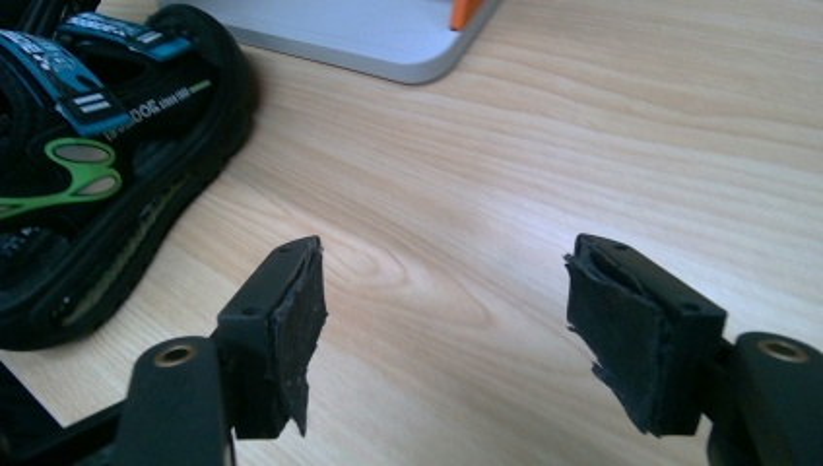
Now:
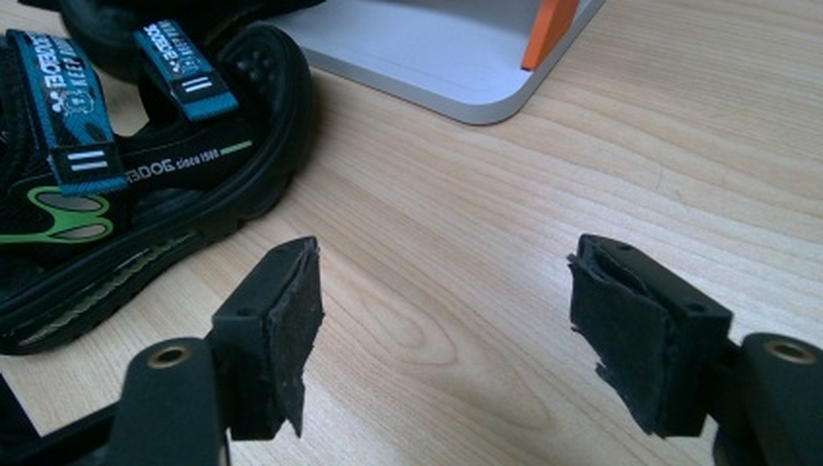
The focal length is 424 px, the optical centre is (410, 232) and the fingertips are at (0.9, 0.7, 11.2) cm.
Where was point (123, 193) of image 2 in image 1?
[124, 139]
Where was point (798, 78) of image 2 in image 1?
[687, 19]
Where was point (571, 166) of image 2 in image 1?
[500, 110]
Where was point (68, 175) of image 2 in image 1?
[82, 117]
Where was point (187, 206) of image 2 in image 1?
[172, 153]
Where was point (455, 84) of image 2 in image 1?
[385, 47]
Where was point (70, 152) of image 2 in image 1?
[74, 98]
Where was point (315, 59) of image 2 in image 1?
[239, 35]
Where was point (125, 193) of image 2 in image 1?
[125, 140]
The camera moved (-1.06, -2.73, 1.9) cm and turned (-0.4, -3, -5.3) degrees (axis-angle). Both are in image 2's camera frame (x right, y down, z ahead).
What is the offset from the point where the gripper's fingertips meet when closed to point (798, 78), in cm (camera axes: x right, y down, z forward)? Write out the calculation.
Same point in image 1: (687, 19)
Lens distortion: small
Corrected for the turn = (687, 19) rotated by (0.4, 3, 5.3) degrees = (741, 36)
Shift in x = 741 - 798 = -57 px
Pixels from centre = 741 - 410 = 331 px
Depth = (focal length * move right - pixels from centre * move ahead) / shift = (424 * (-1.06) - 331 * 1.9) / (-57) = (-449.44 - 628.9) / (-57) = -1078.34 / (-57) = 18.9 cm
Right of the camera ≈ 17.5 cm
Down from the camera ≈ -6.9 cm
Offset = (right, down, depth) - fingertips = (17.5, -6.9, 18.9) - (0.9, 0.7, 11.2) = (16.6, -7.6, 7.7) cm
Between the fingers? no
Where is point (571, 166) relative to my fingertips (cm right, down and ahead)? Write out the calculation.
Same point in image 1: (500, 110)
Lens distortion: small
Corrected for the turn = (500, 110) rotated by (0.4, 3, 5.3) degrees = (535, 115)
Shift in y = 115 - 166 = -51 px
Pixels from centre = 115 - 232 = -117 px
Depth = (focal length * move down - pixels from centre * move ahead) / shift = (424 * (-2.73) - (-117) * 1.9) / (-51) = (-1157.52 - (-222.3)) / (-51) = -935.22 / (-51) = 18.3 cm
Right of the camera = (x - centre x) * depth / focal length = (571 - 410) * 18.3 / 424 = 6.9 cm
Down from the camera = (y - centre y) * depth / focal length = (166 - 232) * 18.3 / 424 = -2.8 cm
Offset = (right, down, depth) - fingertips = (6.9, -2.8, 18.3) - (0.9, 0.7, 11.2) = (6.0, -3.5, 7.1) cm
Between the fingers? no
